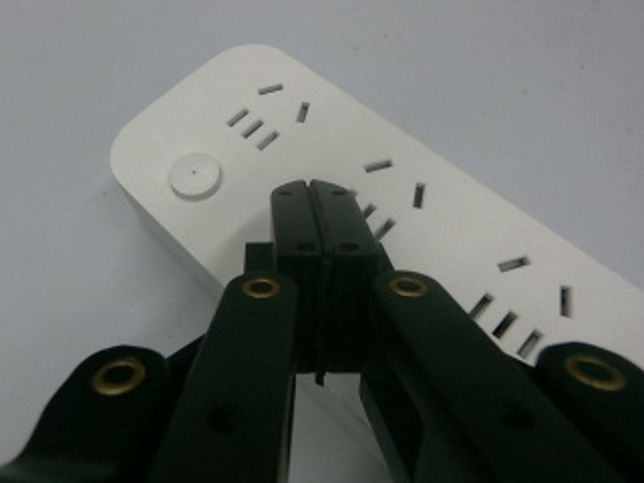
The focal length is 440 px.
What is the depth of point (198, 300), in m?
0.14
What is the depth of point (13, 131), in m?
0.18
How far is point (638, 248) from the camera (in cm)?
13.6
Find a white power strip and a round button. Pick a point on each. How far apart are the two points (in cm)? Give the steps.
White power strip: at (254, 125), depth ≈ 13.0 cm
Round button: at (196, 170), depth ≈ 12.2 cm
Gap in the image plane ≈ 2.1 cm
Depth gap = 13.0 − 12.2 = 0.8 cm
Straight-line distance = √(gap in the image plane² + depth gap²) = √(2.1² + 0.8²) = 2.2 cm
